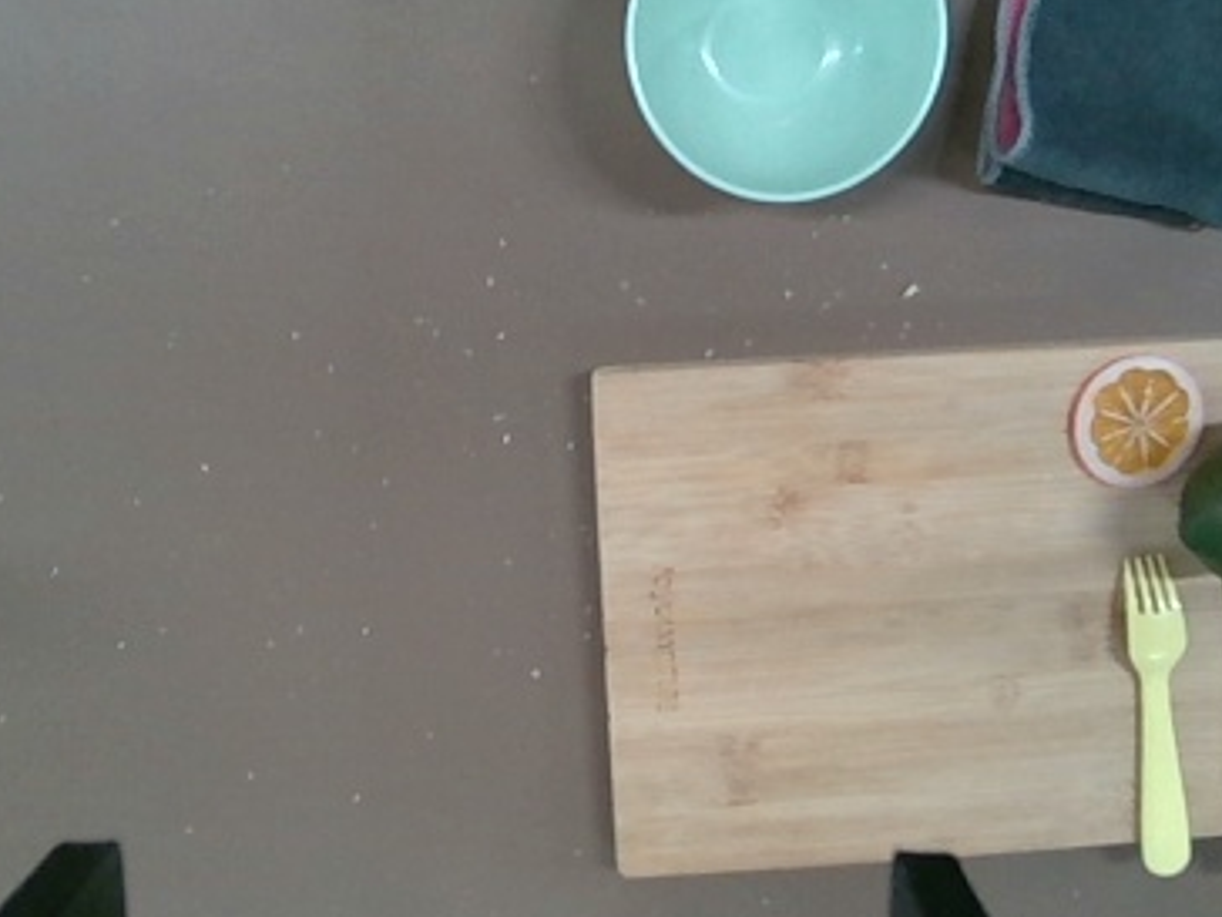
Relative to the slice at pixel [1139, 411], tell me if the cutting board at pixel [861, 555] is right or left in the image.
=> left
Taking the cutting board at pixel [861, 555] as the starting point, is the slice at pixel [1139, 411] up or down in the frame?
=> up
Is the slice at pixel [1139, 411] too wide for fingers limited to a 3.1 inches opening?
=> no
